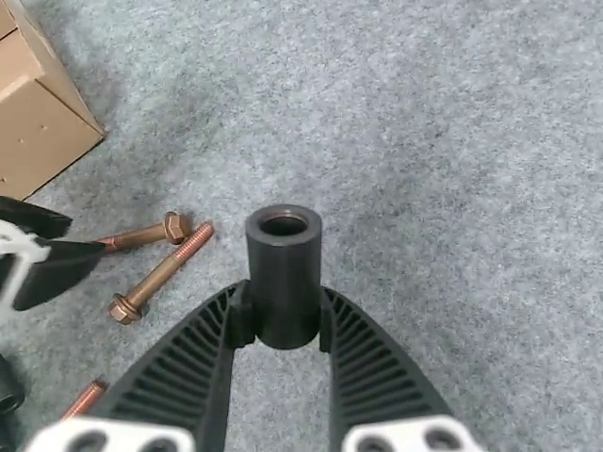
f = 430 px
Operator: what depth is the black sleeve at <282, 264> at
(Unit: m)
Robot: Roughly 0.11 metres.
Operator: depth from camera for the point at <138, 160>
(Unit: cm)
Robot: 30 centimetres.
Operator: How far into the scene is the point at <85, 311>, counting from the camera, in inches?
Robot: Around 10 inches.
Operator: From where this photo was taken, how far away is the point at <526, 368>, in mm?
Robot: That's 196 millimetres.
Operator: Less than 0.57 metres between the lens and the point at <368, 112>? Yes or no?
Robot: yes
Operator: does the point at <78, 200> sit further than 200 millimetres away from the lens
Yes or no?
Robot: yes
